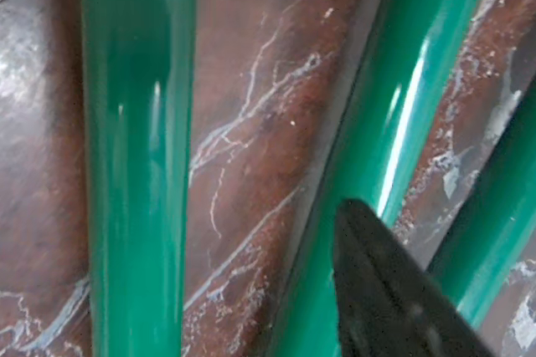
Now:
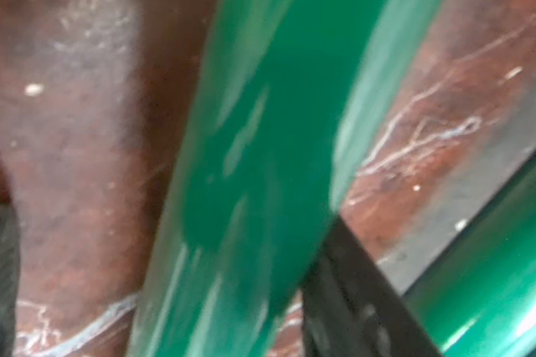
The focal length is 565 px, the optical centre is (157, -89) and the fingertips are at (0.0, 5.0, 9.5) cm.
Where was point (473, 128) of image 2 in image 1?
[316, 62]
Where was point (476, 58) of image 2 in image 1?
[295, 6]
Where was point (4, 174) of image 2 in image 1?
out of view
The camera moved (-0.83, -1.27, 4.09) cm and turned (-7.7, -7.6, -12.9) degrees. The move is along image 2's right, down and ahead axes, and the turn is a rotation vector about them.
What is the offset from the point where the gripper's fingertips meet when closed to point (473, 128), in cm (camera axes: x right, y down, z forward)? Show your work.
In image 1: (316, 62)
Lens distortion: small
Without the rotation = (316, 62) rotated by (7.7, 7.6, 12.9) degrees = (363, 28)
Parallax in x = 363 - 473 = -110 px
Pixels from centre = 363 - 157 = 206 px
Depth = (focal length * move right - pixels from centre * move ahead) / parallax = (565 * (-0.83) - 206 * 4.09) / (-110) = (-468.95 - 842.54) / (-110) = -1311.49 / (-110) = 11.9 cm
Right of the camera ≈ 6.7 cm
Down from the camera ≈ 4.3 cm
From the fingertips = (right, down, depth) - fingertips = (6.7, 4.3, 11.9) - (0.0, 5.0, 9.5) = (6.7, -0.7, 2.4) cm
Is that point where the fingertips would close? no
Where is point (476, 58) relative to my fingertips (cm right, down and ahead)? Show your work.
In image 1: (295, 6)
Lens distortion: small
Without the rotation = (295, 6) rotated by (7.7, 7.6, 12.9) degrees = (357, -31)
Parallax in x = 357 - 476 = -119 px
Pixels from centre = 357 - 157 = 200 px
Depth = (focal length * move right - pixels from centre * move ahead) / parallax = (565 * (-0.83) - 200 * 4.09) / (-119) = (-468.95 - 818) / (-119) = -1286.95 / (-119) = 10.8 cm
Right of the camera ≈ 6.1 cm
Down from the camera ≈ 2.6 cm
From the fingertips = (right, down, depth) - fingertips = (6.1, 2.6, 10.8) - (0.0, 5.0, 9.5) = (6.1, -2.4, 1.3) cm
Is that point where the fingertips would close? no
